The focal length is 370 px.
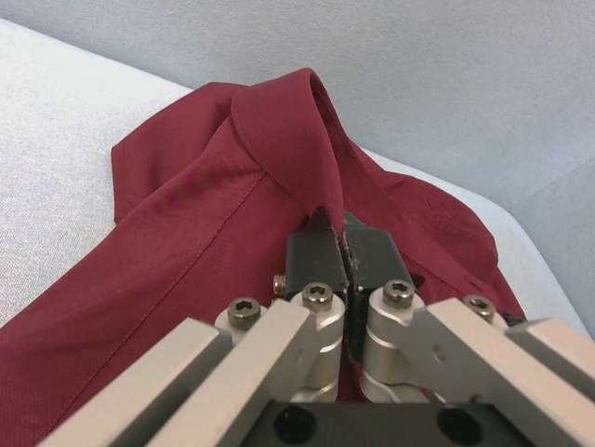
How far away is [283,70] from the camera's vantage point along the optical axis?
359mm

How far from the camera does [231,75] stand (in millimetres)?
358

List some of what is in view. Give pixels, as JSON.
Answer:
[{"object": "shirt", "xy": [224, 224]}]
